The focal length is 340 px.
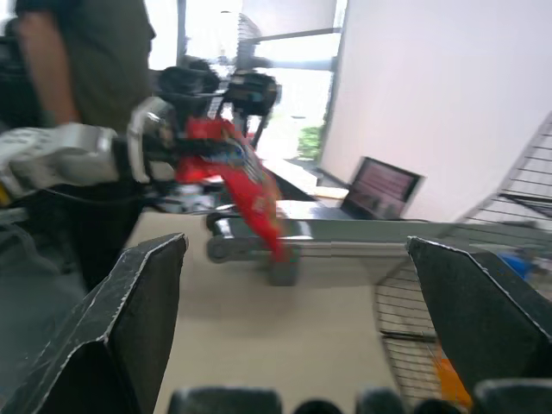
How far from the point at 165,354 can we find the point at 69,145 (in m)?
0.34

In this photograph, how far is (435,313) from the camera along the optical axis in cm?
8.9

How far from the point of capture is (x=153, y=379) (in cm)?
7.1

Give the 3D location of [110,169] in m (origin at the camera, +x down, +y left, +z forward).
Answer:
(-0.041, 0.176, 0.372)

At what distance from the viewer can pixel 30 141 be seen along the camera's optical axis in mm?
365

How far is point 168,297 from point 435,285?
70 millimetres

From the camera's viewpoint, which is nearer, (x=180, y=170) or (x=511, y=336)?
(x=511, y=336)

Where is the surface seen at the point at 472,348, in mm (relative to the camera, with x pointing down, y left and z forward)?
(31, -44, 73)

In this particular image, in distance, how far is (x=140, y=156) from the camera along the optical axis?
1.195 ft

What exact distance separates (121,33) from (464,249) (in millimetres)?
1105

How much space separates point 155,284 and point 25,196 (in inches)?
15.29

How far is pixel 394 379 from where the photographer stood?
339mm

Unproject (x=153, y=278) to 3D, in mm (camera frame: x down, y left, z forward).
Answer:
(16, 26, 75)

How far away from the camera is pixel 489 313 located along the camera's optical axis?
0.226ft

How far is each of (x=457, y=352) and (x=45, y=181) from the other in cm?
41.9

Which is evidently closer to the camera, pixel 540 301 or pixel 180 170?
pixel 540 301

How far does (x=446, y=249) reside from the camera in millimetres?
85

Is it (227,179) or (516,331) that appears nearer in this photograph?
(516,331)

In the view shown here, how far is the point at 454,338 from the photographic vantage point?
0.08m

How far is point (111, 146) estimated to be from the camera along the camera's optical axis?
14.45 inches
